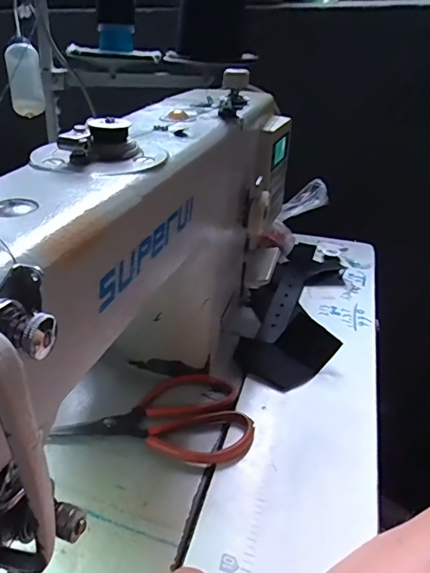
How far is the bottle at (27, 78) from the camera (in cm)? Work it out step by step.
Opposite edges: (18, 38), (31, 118)
Physical size ≈ 11.1 cm
Size in the image = √((31 − 18)² + (118 − 38)²) = 81 px
Focal length ≈ 460 px
Distance from the camera = focal length × physical size / size in the image = 460 × 11.1 / 81 = 63.0 cm
